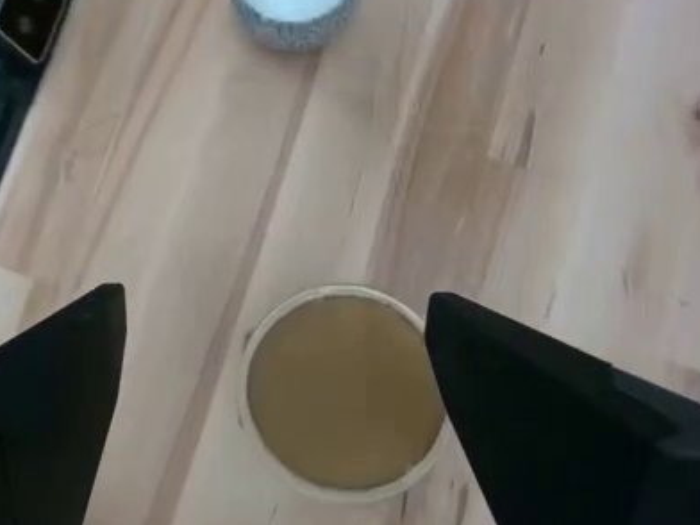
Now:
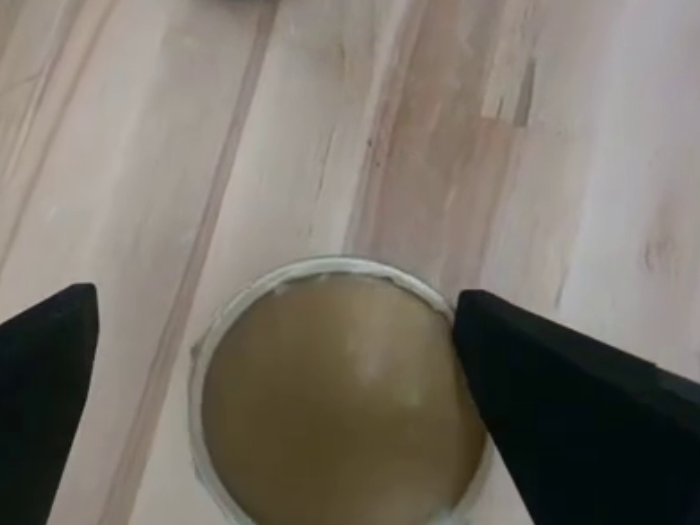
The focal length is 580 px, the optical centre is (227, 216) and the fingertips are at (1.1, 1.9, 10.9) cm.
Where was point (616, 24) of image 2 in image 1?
[605, 84]
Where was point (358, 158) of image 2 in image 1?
[382, 190]
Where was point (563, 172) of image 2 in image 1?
[555, 208]
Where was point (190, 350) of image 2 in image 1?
[243, 336]
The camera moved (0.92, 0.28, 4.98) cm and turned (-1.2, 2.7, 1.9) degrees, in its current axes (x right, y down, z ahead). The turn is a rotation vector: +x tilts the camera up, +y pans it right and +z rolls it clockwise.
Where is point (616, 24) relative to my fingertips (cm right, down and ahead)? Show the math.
In image 1: (605, 84)
Lens distortion: small
Corrected for the turn = (605, 84) rotated by (1.2, -2.7, -1.9) degrees = (564, 63)
Parallax in x = 564 − 616 = -52 px
Pixels from centre = 564 − 227 = 337 px
Depth = (focal length × move right − pixels from centre × move ahead) / parallax = (580 × 0.92 − 337 × 4.98) / (-52) = (533.6 − 1678.26) / (-52) = -1144.66 / (-52) = 22.0 cm
Right of the camera ≈ 15.0 cm
Down from the camera ≈ -7.4 cm
Offset = (right, down, depth) − fingertips = (15.0, -7.4, 22.0) − (1.1, 1.9, 10.9) = (13.9, -9.3, 11.1) cm
Is that point where the fingertips would close? no
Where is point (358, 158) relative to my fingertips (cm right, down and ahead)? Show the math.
In image 1: (382, 190)
Lens distortion: small
Corrected for the turn = (382, 190) rotated by (1.2, -2.7, -1.9) degrees = (352, 174)
Parallax in y = 174 − 158 = 16 px
Pixels from centre = 174 − 216 = -42 px
Depth = (focal length × move down − pixels from centre × move ahead) / parallax = (580 × 0.28 − (-42) × 4.98) / 16 = (162.4 − (-209.16)) / 16 = 371.56 / 16 = 23.2 cm
Right of the camera = (x − centre x) × depth / focal length = (358 − 227) × 23.2 / 580 = 5.2 cm
Down from the camera = (y − centre y) × depth / focal length = (158 − 216) × 23.2 / 580 = -2.3 cm
Offset = (right, down, depth) − fingertips = (5.2, -2.3, 23.2) − (1.1, 1.9, 10.9) = (4.1, -4.2, 12.3) cm
Is that point where the fingertips would close? no
